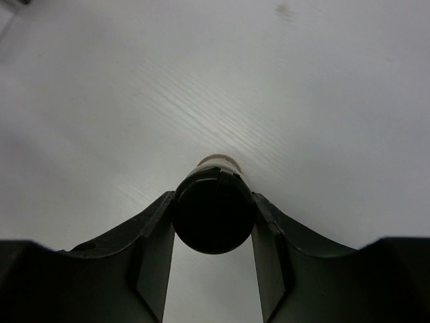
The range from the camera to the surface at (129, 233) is 87 mm.
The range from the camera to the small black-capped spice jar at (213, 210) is 120 mm.
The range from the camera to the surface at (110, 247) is 72 mm.
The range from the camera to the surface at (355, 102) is 241 mm.
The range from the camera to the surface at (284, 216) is 103 mm.
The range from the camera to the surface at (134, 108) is 258 mm.
